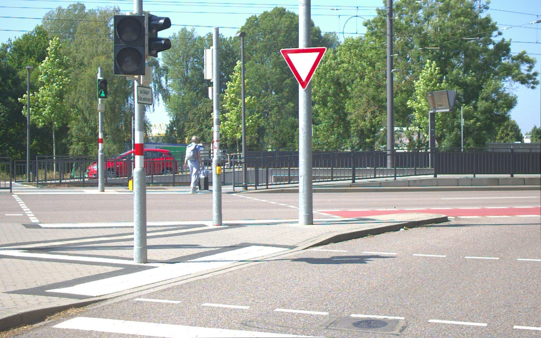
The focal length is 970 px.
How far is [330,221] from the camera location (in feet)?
57.8

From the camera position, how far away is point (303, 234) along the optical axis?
1555 cm

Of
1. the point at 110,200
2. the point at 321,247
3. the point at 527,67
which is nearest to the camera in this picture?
the point at 321,247

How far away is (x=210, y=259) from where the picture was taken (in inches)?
500

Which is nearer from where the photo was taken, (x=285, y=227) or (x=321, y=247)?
(x=321, y=247)

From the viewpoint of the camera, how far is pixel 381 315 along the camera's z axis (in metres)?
8.80

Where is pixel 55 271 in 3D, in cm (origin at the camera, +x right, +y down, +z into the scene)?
(-250, 124, 1135)

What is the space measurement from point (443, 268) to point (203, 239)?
14.4ft

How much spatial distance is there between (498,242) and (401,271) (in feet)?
13.1

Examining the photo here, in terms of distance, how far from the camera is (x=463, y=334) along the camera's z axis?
7971 millimetres

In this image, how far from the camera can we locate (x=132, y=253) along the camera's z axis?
13.4 m

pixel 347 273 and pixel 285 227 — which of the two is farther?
pixel 285 227

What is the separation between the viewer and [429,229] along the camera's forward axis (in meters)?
17.3

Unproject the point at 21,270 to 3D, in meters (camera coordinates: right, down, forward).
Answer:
(-2.91, 1.23, 11.39)

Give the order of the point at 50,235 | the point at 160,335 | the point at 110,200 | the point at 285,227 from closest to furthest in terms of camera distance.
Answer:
1. the point at 160,335
2. the point at 50,235
3. the point at 285,227
4. the point at 110,200

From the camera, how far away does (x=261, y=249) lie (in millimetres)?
13830

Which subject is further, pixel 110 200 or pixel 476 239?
pixel 110 200

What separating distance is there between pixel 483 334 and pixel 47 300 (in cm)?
404

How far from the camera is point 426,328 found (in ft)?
27.3

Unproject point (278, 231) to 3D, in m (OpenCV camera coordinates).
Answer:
(0.16, 1.10, 16.32)

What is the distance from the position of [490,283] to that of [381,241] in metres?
4.53

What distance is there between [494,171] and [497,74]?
166ft

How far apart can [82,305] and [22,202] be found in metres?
13.8
